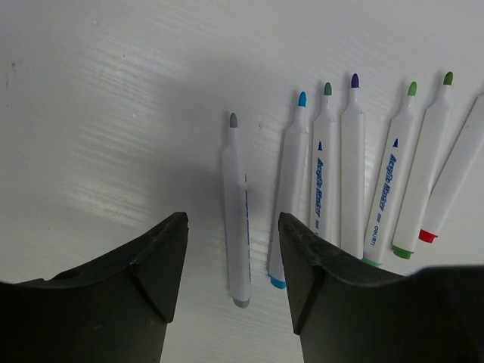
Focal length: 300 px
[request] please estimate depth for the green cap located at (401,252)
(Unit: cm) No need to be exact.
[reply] Depth: 19 centimetres.
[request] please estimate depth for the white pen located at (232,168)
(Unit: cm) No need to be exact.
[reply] Depth: 16 centimetres.
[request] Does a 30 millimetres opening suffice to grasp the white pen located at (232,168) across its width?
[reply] Yes.
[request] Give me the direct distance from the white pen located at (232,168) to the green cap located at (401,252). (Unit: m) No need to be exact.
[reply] Around 0.12 metres, point to point.
